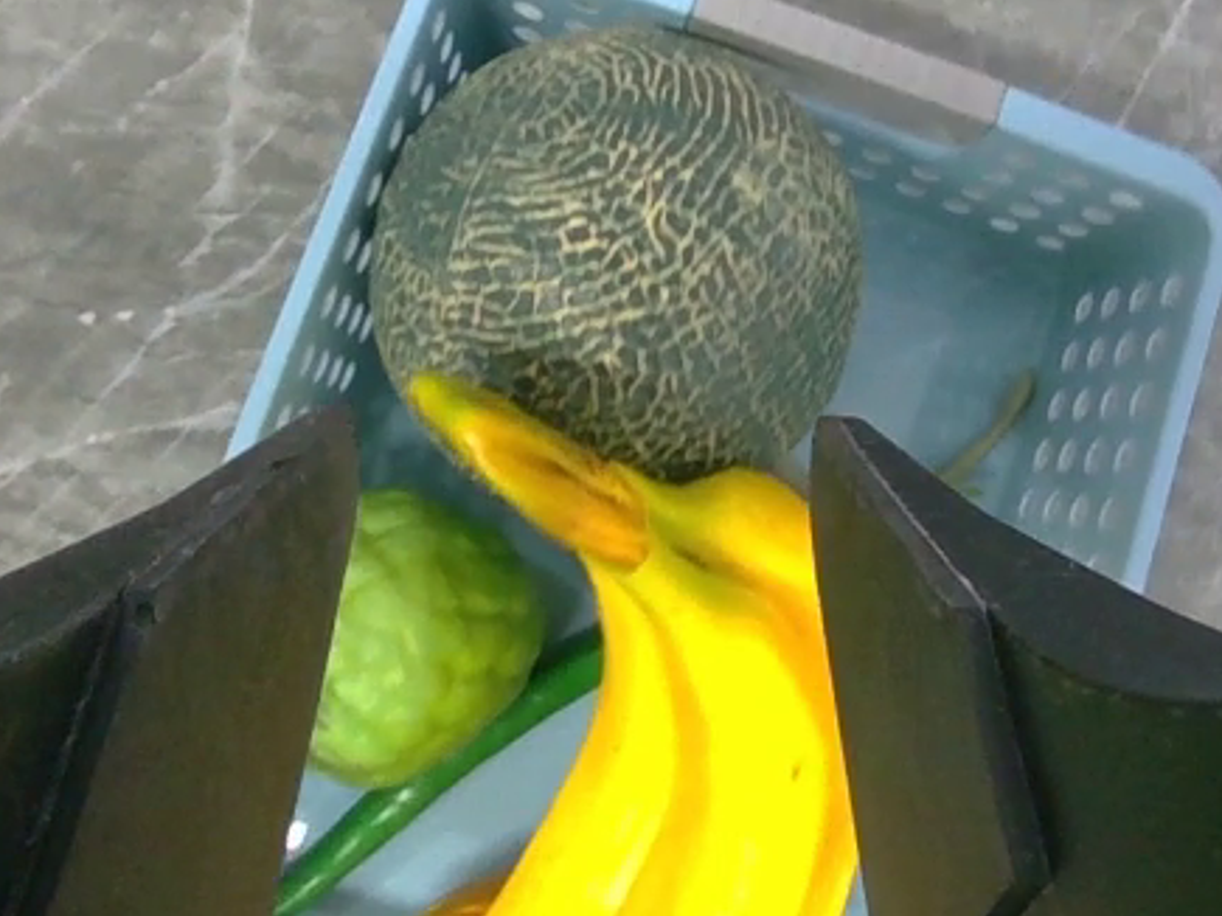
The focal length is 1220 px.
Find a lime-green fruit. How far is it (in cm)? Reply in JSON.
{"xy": [422, 633], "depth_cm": 28.2}
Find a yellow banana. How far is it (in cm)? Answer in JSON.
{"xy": [684, 746], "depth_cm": 26.1}
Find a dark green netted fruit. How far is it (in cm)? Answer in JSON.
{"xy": [619, 243], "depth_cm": 24.8}
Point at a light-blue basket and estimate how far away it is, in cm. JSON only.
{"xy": [1077, 265], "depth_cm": 36.2}
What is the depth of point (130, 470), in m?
0.355
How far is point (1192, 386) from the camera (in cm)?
29.3
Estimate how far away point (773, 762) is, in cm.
24.0
